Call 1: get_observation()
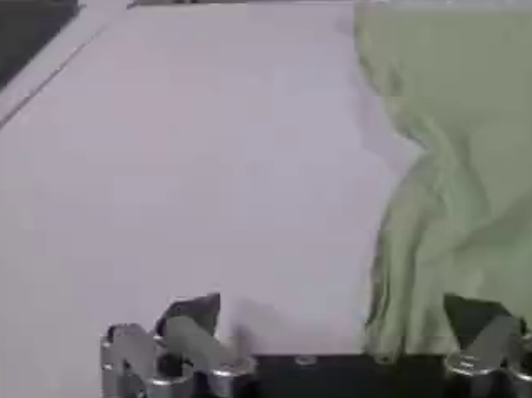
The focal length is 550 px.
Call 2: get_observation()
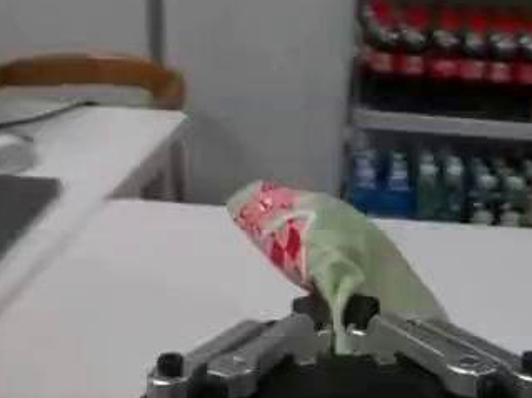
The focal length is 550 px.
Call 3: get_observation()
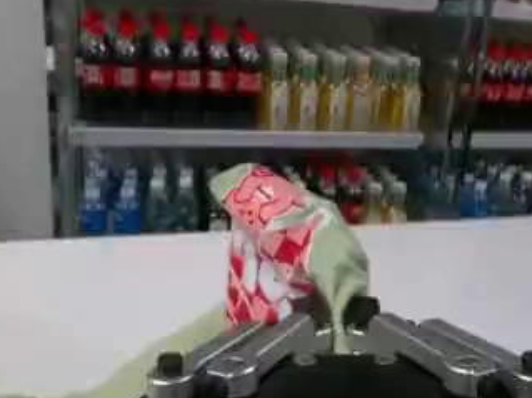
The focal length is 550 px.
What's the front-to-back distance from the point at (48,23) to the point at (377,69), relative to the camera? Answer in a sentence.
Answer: Along the depth axis, the point at (377,69) lies beyond the point at (48,23) by 324 millimeters.
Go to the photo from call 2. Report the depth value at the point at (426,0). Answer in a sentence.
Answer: The photo places the point at (426,0) at a depth of 1505 millimeters.
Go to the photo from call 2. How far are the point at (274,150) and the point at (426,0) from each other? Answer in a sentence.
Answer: As the crow flies, the point at (274,150) to the point at (426,0) is 745 millimeters.
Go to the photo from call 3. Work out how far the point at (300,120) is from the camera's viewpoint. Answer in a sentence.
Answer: The photo places the point at (300,120) at a depth of 1388 millimeters.
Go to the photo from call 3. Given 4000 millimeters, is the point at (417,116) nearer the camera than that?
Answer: yes
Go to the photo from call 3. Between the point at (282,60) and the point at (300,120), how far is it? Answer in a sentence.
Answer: A straight line from the point at (300,120) to the point at (282,60) would be 158 millimeters long.
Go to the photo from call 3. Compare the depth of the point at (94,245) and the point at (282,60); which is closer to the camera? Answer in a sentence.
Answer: Between the point at (282,60) and the point at (94,245), the nearer to the camera turns out to be the point at (94,245).
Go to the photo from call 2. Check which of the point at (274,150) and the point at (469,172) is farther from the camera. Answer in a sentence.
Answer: Between the point at (274,150) and the point at (469,172), the more distant from the lens is the point at (274,150).
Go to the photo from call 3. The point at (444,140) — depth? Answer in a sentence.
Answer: The point at (444,140) has a depth from the camera of 1404 millimeters.
